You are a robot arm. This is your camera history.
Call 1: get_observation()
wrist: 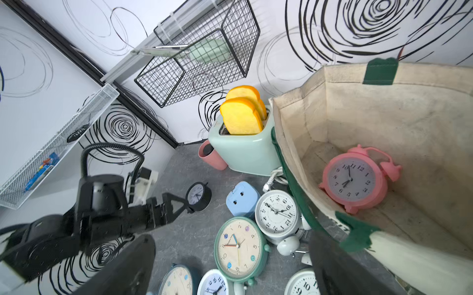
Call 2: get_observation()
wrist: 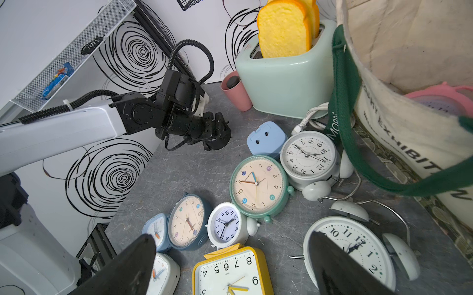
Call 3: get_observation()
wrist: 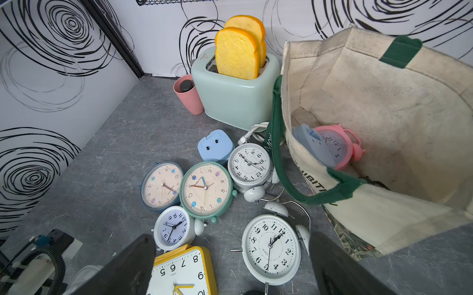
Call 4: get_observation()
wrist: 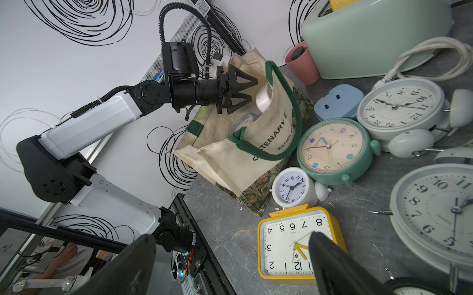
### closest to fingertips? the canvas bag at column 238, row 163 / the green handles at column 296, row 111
canvas bag

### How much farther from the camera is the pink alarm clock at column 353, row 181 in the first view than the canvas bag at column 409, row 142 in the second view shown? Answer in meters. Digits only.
0.20

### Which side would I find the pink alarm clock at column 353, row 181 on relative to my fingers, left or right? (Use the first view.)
right

